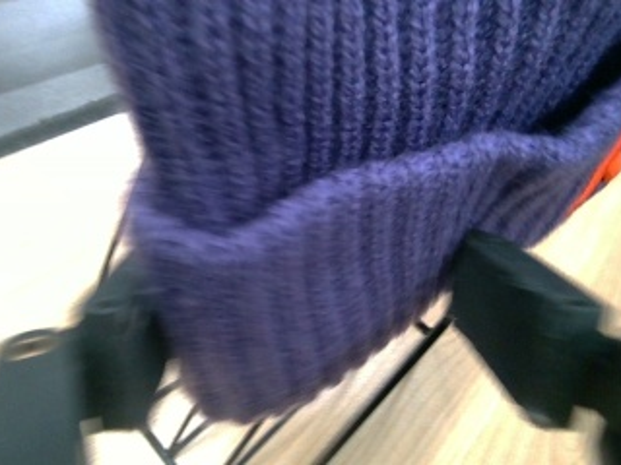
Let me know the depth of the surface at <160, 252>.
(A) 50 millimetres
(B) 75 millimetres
B
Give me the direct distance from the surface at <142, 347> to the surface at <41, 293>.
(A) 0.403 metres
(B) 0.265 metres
B
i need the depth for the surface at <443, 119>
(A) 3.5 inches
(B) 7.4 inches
A
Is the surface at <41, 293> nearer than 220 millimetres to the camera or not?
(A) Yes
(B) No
B
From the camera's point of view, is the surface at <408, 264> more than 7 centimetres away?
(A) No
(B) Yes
B
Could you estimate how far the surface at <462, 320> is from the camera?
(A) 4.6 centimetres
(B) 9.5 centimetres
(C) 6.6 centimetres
B
